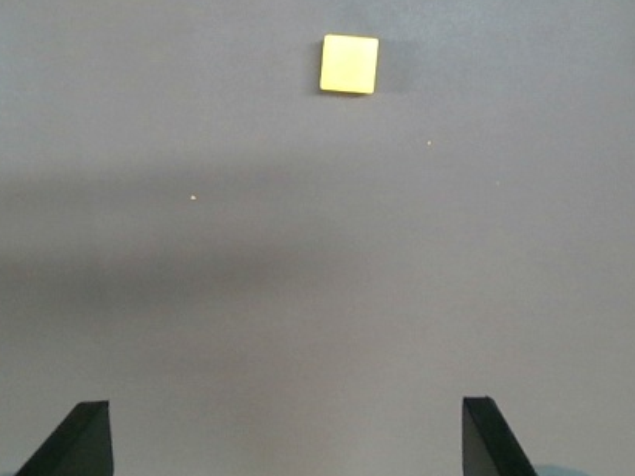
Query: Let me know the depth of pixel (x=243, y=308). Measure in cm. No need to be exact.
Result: 64 cm
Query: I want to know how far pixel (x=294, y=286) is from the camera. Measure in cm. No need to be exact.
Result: 64 cm
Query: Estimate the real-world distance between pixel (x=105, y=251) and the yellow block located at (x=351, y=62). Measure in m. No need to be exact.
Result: 0.32 m
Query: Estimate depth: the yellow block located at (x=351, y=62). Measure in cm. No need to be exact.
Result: 53 cm
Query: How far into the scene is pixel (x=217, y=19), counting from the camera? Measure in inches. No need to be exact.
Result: 22 in
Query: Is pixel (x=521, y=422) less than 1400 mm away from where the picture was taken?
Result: yes
